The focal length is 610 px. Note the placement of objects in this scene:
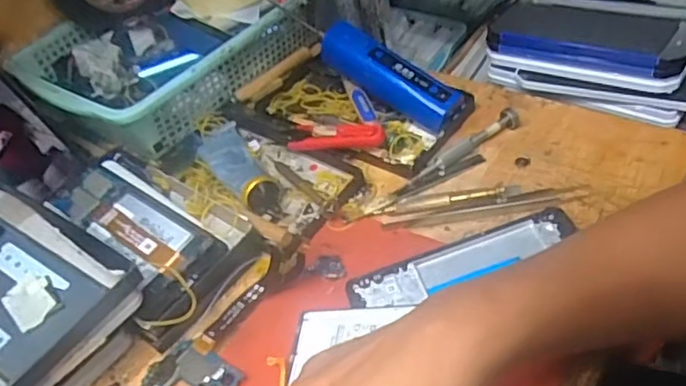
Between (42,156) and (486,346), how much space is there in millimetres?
407

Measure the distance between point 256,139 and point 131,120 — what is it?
101 mm

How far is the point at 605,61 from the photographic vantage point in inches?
19.66

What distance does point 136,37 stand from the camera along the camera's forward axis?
602mm

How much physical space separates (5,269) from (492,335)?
0.316 meters

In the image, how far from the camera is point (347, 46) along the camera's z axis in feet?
1.725

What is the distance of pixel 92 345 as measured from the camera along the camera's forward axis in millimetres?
385

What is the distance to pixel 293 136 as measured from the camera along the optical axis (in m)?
0.519

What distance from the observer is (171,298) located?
41.5cm

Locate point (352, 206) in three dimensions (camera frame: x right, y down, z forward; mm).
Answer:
(8, 11, 474)

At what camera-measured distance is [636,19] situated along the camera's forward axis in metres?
0.530

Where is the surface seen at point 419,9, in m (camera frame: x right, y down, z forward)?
(0.105, -0.250, 0.842)

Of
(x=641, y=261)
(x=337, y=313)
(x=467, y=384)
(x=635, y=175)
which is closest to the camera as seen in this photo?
(x=467, y=384)

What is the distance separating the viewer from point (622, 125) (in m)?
0.486

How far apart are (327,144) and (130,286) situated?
19.1 cm

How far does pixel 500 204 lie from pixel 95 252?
0.277 meters

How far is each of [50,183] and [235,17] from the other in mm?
222

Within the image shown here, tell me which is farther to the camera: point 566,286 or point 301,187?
point 301,187

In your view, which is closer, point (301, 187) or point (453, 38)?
point (301, 187)

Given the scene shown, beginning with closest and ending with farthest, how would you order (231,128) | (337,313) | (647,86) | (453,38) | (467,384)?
(467,384) → (337,313) → (647,86) → (231,128) → (453,38)

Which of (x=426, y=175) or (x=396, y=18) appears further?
(x=396, y=18)

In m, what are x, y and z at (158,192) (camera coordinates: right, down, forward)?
(-0.141, 0.000, 0.491)

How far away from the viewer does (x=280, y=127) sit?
21.39 inches
